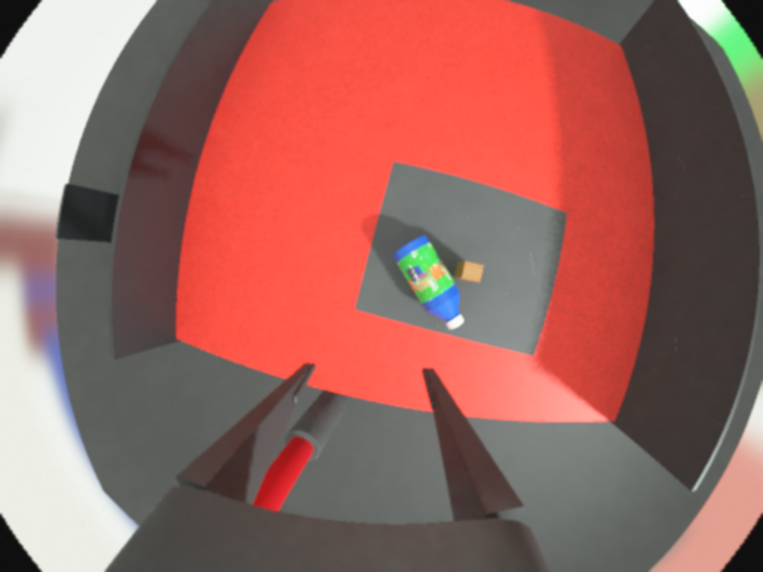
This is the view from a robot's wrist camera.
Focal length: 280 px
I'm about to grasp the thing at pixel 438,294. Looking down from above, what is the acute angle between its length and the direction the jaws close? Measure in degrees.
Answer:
57
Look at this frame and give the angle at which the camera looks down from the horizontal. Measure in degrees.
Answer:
82
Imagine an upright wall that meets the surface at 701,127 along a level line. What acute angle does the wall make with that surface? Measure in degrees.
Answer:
0
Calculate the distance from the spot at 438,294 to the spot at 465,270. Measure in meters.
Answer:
0.06
